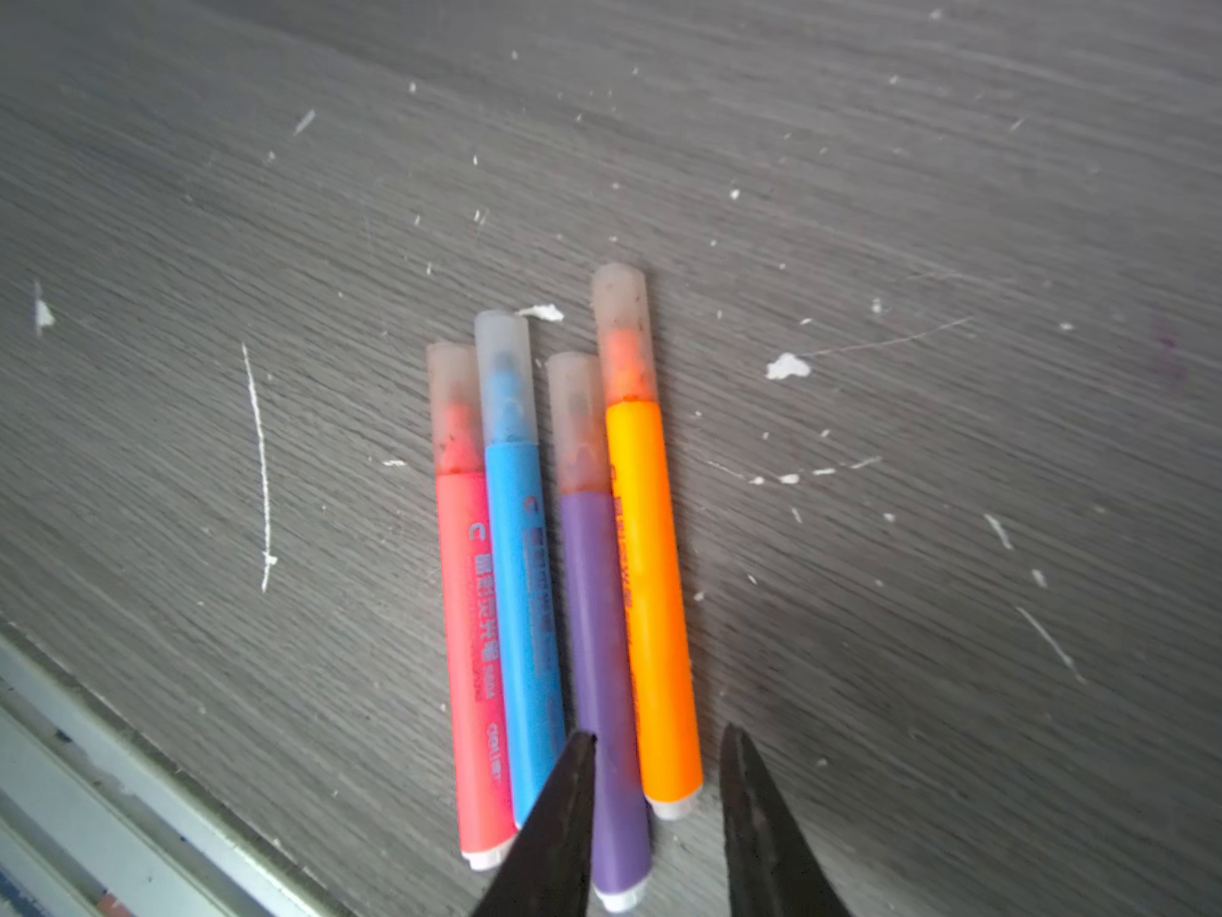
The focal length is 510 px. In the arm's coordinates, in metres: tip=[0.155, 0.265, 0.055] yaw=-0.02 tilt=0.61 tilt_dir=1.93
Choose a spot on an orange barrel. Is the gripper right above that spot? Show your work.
Orange barrel: pixel (651, 604)
Spot straight below the gripper: (696, 687)
Gap right in the picture ~ -0.011 m
Gap up in the picture ~ 0.020 m
Picture right, in the arm's axes = (cos(yaw), sin(yaw)) = (cos(-0.02), sin(-0.02)) = (1.000, -0.020)
Picture up, in the arm's axes = (-sin(yaw), cos(yaw)) = (0.020, 1.000)
Move = gap right * picture right + gap up * picture up = -0.011 * (1.000, -0.020) + 0.020 * (0.020, 1.000) = (-0.011, 0.020) m
New position = tip + move = (0.155, 0.265) + (-0.011, 0.020) = (0.144, 0.285) m
Distance to move = sqrt((-0.011)**2 + 0.020**2) = 0.023 m
Lined up (within 0.02 m)? 0.023 >= 0.02, so no
